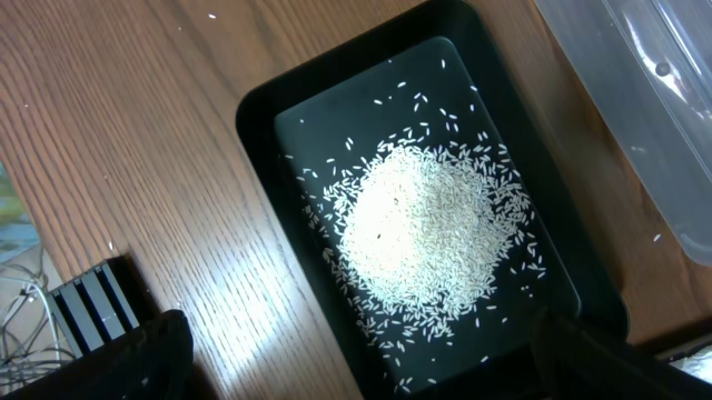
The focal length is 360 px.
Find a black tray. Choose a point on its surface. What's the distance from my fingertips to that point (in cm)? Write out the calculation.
Where the fingertips would meet: pixel (355, 328), depth ≈ 9.5 cm
Black tray: pixel (309, 109), depth ≈ 28.7 cm
Ahead = object depth − fingertip depth = 28.7 − 9.5 = 19.2 cm
Right of the fingertips ≈ -3.8 cm
Down from the fingertips ≈ -10.6 cm
Distance = √(ahead² + right² + down²) = √(19.2² + (-3.8)² + (-10.6)²) = 22.3 cm
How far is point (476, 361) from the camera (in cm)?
28.1
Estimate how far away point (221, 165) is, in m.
0.295
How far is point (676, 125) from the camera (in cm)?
27.2
